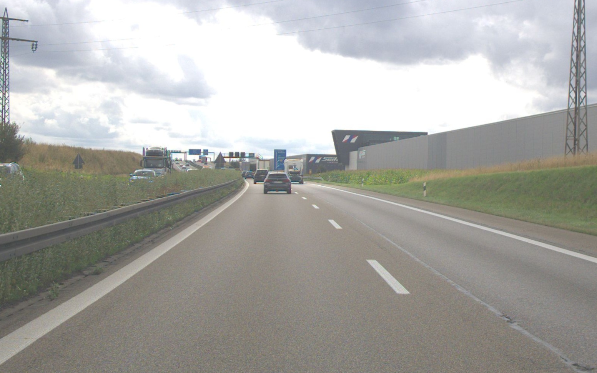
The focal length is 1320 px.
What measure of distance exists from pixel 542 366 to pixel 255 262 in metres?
11.6

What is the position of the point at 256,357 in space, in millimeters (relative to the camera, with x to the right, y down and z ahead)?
(-337, 1363, 10555)

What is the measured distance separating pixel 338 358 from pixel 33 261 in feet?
20.3

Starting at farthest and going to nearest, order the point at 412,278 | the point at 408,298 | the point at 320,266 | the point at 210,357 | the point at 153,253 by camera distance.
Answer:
the point at 153,253, the point at 320,266, the point at 412,278, the point at 408,298, the point at 210,357

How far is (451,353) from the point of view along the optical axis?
1092 centimetres

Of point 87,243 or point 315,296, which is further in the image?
point 87,243

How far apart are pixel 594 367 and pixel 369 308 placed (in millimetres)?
4473

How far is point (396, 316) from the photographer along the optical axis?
1374cm

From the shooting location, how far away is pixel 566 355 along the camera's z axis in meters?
11.0

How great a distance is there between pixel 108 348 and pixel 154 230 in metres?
17.6

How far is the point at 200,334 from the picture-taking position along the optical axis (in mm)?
12146

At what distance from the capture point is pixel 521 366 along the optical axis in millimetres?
10148

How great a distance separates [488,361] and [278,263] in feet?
35.4

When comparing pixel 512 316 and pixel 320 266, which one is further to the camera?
pixel 320 266

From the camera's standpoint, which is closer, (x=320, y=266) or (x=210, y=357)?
(x=210, y=357)

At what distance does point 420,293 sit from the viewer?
16.2m

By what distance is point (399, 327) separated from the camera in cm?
1279

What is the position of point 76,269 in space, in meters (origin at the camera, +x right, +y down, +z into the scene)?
(-3.09, 1.14, 18.34)

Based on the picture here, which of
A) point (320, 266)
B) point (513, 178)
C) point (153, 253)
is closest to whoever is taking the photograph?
point (320, 266)

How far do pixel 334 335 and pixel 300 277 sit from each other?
6404mm

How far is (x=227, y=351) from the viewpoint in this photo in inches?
434

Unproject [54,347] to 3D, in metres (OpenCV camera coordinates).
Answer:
(-2.07, 1.35, 11.17)

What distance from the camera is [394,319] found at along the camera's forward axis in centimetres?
1338
